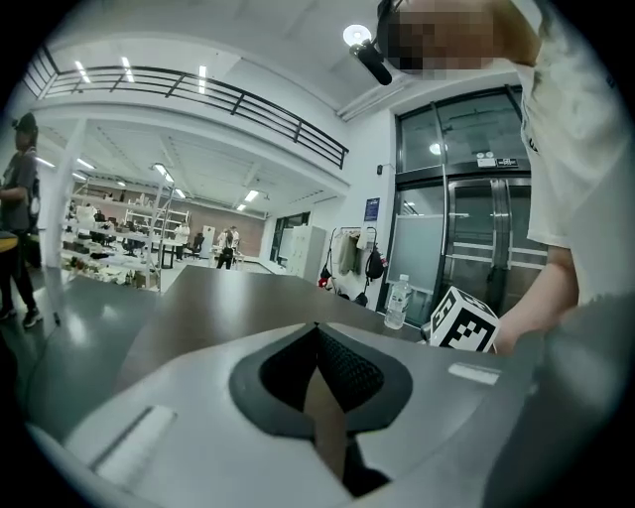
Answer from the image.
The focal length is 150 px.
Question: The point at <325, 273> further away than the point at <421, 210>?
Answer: yes

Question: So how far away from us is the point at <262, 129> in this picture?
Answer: 1.96 m or so.

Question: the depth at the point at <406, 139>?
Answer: 2.60 m from the camera.

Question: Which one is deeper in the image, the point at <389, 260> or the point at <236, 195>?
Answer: The farther one is the point at <236, 195>.

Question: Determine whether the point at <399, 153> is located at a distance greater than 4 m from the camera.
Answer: no

